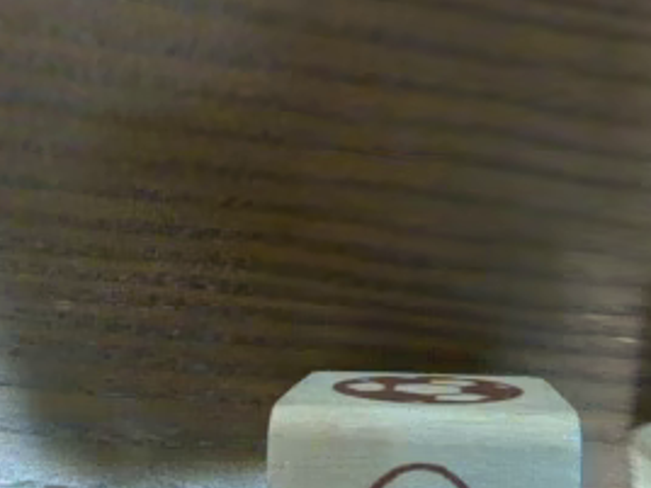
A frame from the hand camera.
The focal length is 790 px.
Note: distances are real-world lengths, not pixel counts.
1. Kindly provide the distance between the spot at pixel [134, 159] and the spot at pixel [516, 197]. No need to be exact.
5 cm.
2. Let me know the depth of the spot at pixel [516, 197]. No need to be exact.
11 cm.
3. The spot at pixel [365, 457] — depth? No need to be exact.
8 cm.
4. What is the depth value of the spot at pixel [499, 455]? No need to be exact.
8 cm.
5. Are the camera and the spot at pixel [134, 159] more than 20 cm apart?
No.
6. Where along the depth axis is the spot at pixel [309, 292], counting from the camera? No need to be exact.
11 cm.
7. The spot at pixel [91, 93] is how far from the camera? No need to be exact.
10 cm.
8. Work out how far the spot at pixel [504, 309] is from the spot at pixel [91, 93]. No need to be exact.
6 cm.
